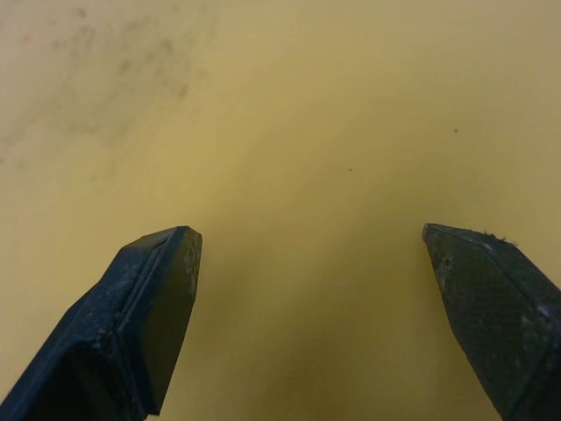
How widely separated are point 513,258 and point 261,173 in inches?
3.09

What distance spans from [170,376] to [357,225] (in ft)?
0.22

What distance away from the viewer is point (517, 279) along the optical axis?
2.53 inches

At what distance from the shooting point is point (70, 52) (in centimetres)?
16.6

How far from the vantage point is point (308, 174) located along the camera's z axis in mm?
118

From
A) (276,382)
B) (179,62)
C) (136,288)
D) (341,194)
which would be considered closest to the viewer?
(136,288)

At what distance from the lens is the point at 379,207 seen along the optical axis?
0.11 m

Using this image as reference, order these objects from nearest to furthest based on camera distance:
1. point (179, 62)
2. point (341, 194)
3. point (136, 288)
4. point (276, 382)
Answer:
point (136, 288)
point (276, 382)
point (341, 194)
point (179, 62)

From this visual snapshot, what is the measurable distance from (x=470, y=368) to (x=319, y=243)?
0.05 m

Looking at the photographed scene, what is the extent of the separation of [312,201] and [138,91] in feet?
0.31

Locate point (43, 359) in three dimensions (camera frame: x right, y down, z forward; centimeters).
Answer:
(-3.8, 2.4, 5.4)

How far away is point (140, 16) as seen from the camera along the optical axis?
0.551 feet

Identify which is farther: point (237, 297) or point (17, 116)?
point (17, 116)

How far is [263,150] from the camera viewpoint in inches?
4.95

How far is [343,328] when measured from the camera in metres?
0.09

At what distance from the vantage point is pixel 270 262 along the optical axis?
0.351 ft

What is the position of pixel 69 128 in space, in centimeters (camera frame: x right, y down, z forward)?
(-9.2, -3.6, 14.9)

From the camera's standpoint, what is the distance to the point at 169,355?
7.2 centimetres

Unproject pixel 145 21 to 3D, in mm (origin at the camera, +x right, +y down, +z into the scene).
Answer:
(-66, -92, 166)

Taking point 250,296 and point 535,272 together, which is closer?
point 535,272

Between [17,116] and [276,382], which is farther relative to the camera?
[17,116]

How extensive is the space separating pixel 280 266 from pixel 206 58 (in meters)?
0.10
